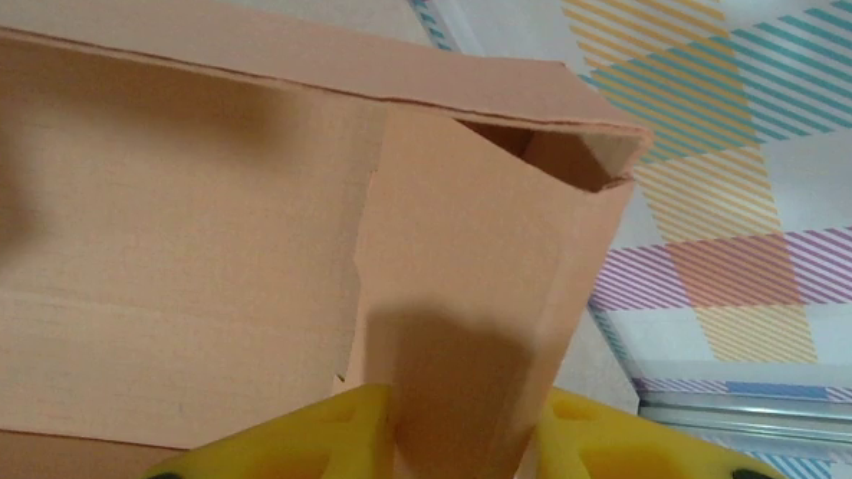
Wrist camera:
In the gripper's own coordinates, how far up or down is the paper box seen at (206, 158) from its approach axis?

Up 1.1 in

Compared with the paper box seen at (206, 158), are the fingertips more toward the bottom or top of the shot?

Bottom

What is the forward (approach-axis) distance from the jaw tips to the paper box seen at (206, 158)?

1.7 in

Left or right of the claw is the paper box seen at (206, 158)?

Left

